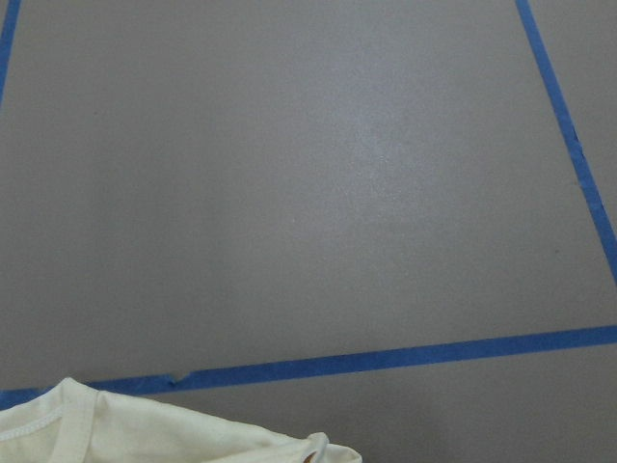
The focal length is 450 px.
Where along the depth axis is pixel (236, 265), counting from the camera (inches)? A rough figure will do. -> roughly 11 inches
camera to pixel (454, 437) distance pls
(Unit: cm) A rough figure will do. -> roughly 24 centimetres
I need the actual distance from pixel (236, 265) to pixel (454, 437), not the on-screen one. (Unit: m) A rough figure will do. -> roughly 0.15 metres
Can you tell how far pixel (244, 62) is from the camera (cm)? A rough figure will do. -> roughly 33 centimetres
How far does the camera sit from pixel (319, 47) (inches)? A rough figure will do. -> roughly 13 inches
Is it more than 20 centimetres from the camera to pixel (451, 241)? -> yes
